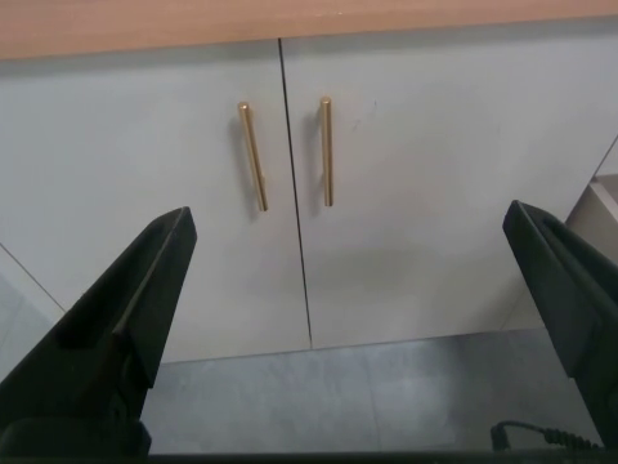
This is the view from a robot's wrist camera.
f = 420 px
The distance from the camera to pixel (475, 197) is 57.1 centimeters.
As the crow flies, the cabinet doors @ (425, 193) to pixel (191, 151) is 30.5 centimeters.
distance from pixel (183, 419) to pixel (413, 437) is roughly 51.8 centimeters
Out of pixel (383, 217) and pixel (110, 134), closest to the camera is pixel (110, 134).
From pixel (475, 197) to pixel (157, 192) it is 42.3 centimeters.
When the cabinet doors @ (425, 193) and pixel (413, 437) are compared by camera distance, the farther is pixel (413, 437).
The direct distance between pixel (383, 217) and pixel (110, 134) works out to 35.6 centimeters.
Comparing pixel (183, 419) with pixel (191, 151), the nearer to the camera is pixel (191, 151).
